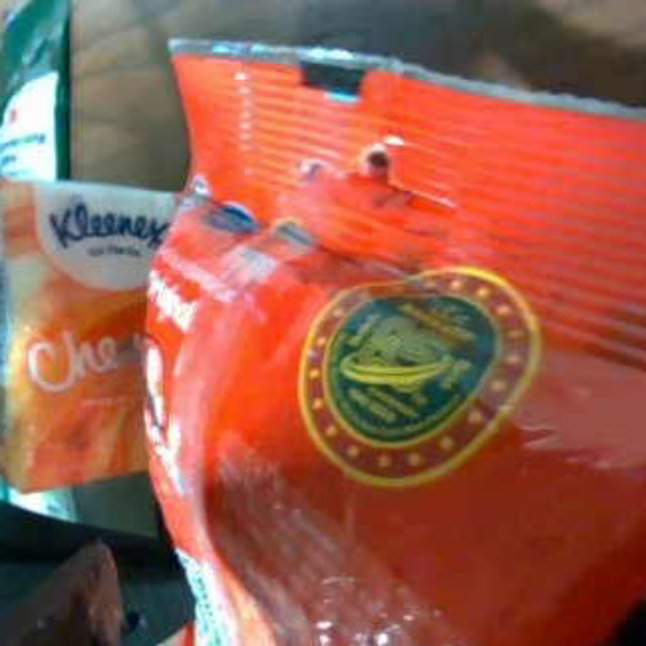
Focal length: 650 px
**Question:** Is the packet at (517, 299) on the gripper's right or left side? Tell me briefly.
**Answer:** From what I can see, right.

**Question:** The packet at (517, 299) - up or down from the tool axis in the wrist image? Answer in a sentence.
**Answer:** Go up to aim at the packet at (517, 299).

**Question:** What's the distance from my viewpoint to the packet at (517, 299)? Answer in a sentence.
**Answer:** I'd say 8.1 centimetres.

